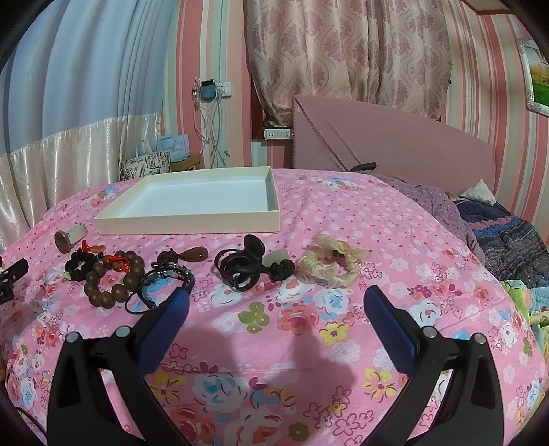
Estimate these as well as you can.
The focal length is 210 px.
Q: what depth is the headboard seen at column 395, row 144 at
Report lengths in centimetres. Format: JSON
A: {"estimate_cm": 106.9}
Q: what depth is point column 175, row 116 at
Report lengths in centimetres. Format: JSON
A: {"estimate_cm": 104.3}
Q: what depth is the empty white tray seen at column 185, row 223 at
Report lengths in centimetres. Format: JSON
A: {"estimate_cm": 28.7}
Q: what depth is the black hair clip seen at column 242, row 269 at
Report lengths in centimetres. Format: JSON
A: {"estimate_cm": 21.1}
